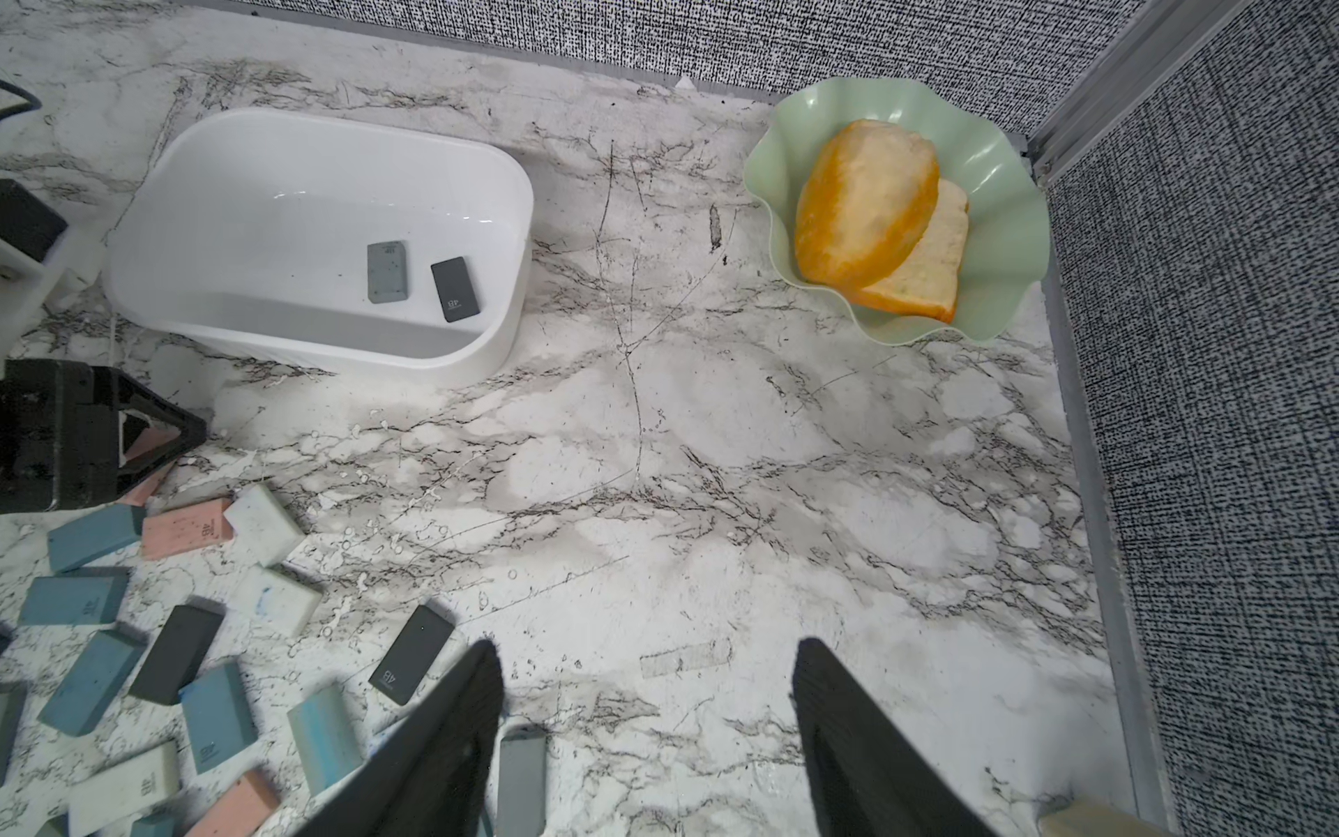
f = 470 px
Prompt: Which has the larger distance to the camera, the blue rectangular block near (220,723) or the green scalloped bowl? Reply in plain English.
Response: The farther one is the green scalloped bowl.

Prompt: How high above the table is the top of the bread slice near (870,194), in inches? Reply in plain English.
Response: Its top is 3.6 inches up.

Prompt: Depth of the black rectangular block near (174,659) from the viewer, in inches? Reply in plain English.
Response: The depth is 10.5 inches.

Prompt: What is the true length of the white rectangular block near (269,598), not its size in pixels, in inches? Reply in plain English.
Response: It's 1.8 inches long.

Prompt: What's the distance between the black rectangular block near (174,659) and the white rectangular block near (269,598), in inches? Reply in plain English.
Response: Straight line: 2.1 inches.

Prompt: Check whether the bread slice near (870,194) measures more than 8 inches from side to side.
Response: No.

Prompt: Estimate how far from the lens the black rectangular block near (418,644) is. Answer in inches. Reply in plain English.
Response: 11.0 inches or so.

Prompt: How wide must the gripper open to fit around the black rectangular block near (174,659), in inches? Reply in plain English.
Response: 1.1 inches or so.

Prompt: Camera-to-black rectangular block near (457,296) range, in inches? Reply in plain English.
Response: Looks like 14.0 inches.

